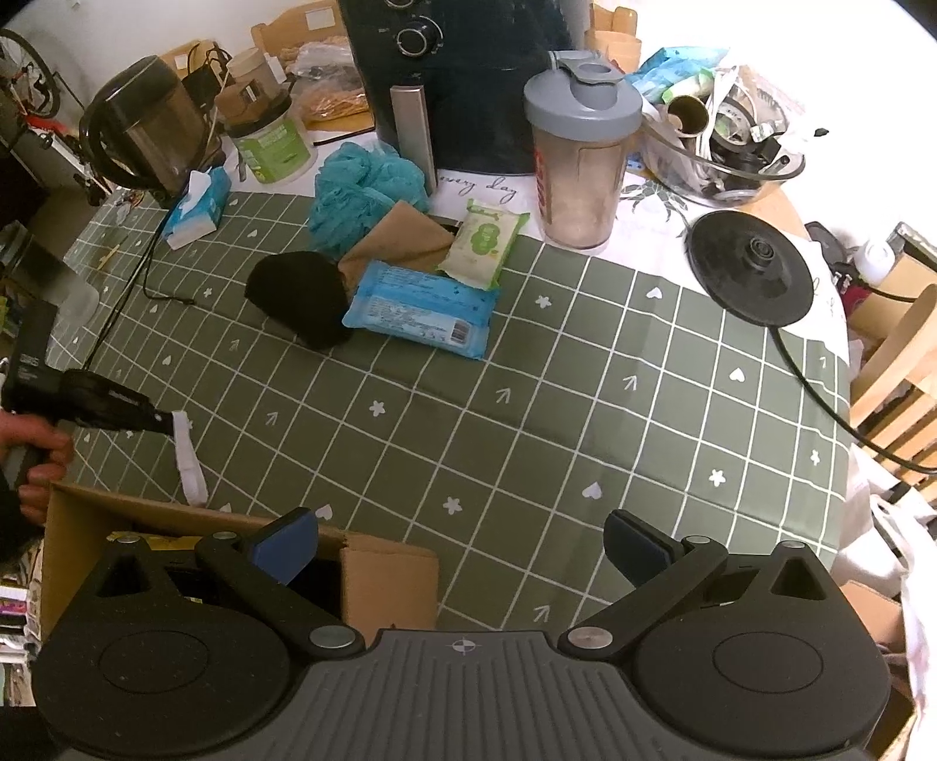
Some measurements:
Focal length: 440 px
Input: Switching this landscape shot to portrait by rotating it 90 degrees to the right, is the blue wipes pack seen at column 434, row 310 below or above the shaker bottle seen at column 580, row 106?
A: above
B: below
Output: A
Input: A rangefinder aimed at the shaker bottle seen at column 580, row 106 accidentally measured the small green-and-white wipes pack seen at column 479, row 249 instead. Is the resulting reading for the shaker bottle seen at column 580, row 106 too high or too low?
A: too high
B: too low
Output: A
